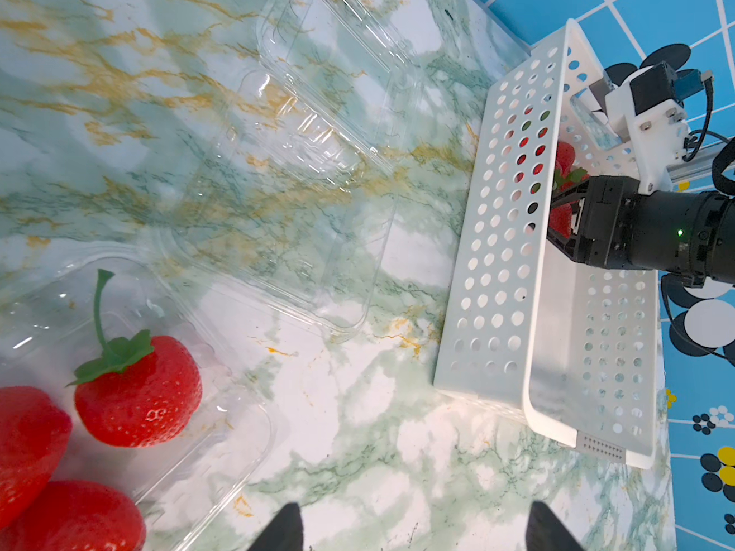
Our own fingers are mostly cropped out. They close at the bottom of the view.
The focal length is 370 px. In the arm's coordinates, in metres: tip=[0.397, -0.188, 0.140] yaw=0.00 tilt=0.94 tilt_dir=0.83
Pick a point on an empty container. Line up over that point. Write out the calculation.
Empty container: pixel (294, 227)
Where the gripper would land: (238, 453)
Error right in the image ≈ 0.021 m
Error up in the image ≈ 0.113 m
Image right, in the arm's axes = (cos(yaw), sin(yaw)) = (cos(0.00), sin(0.00)) = (1.000, 0.000)
Image up, in the arm's axes = (-sin(yaw), cos(yaw)) = (0.000, 1.000)
Move = error right × image right + error up × image up = 0.021 × (1.000, 0.000) + 0.113 × (0.000, 1.000) = (0.021, 0.113) m
Goal = tip + move = (0.397, -0.188) + (0.021, 0.113) = (0.418, -0.075) m
Length of the move = √(0.021² + 0.113²) = 0.115 m
Already lined up (within 0.02 m)? 0.115 ≥ 0.02, so no
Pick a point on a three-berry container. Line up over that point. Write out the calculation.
Three-berry container: pixel (236, 413)
Where the gripper would land: (238, 453)
Error right in the image ≈ -0.003 m
Error up in the image ≈ 0.018 m
Image right, in the arm's axes = (cos(yaw), sin(yaw)) = (cos(0.00), sin(0.00)) = (1.000, 0.000)
Image up, in the arm's axes = (-sin(yaw), cos(yaw)) = (0.000, 1.000)
Move = error right × image right + error up × image up = -0.003 × (1.000, 0.000) + 0.018 × (0.000, 1.000) = (-0.003, 0.018) m
Goal = tip + move = (0.397, -0.188) + (-0.003, 0.018) = (0.394, -0.170) m
Length of the move = √((-0.003)² + 0.018²) = 0.018 m
Already lined up (within 0.02 m)? 0.018 < 0.02, so yes
